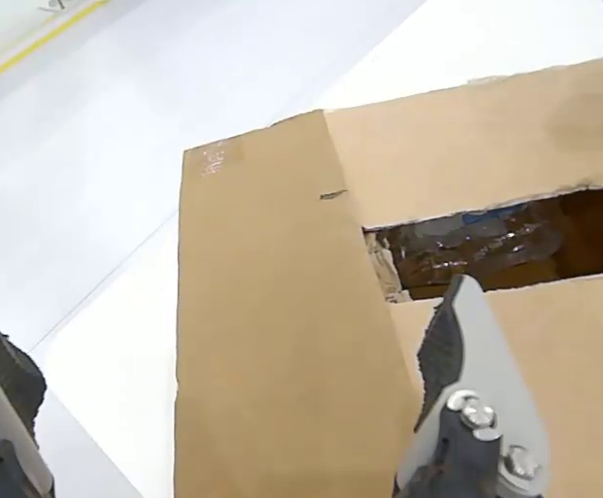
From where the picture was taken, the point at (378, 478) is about 8.2 inches away.
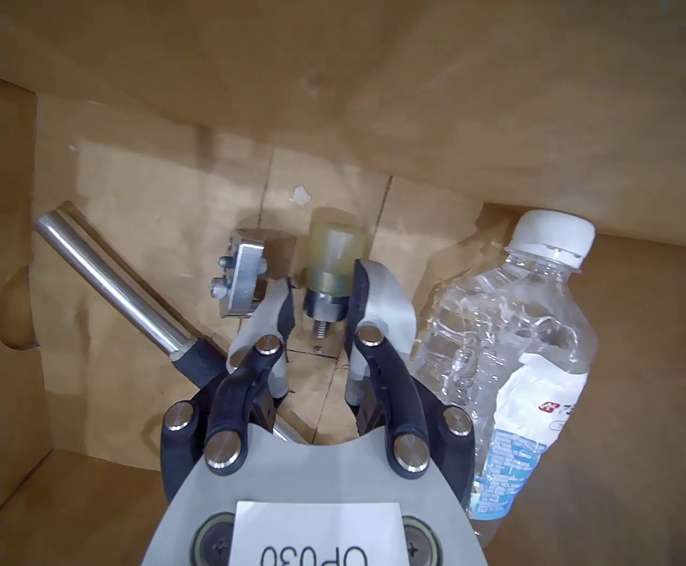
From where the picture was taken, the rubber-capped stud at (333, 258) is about 4.8 inches away.
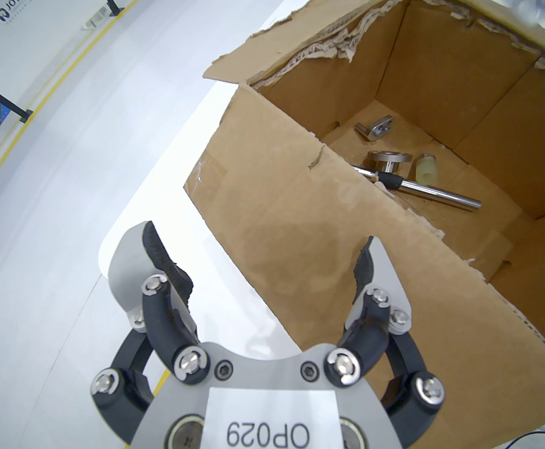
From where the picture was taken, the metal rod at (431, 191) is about 9.8 inches away.
